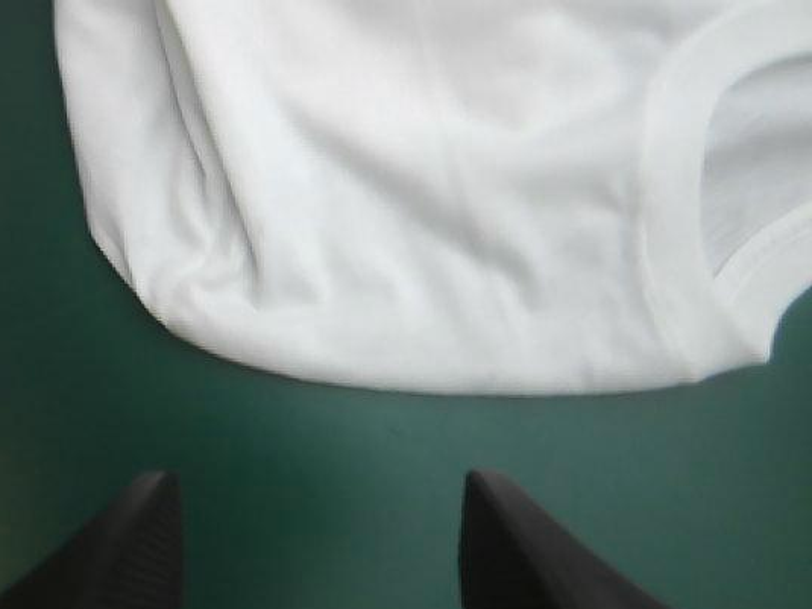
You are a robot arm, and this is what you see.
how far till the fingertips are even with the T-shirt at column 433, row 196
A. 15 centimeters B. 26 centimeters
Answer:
A
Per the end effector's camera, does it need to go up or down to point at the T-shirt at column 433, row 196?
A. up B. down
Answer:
A
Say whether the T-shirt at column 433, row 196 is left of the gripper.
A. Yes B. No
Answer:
B
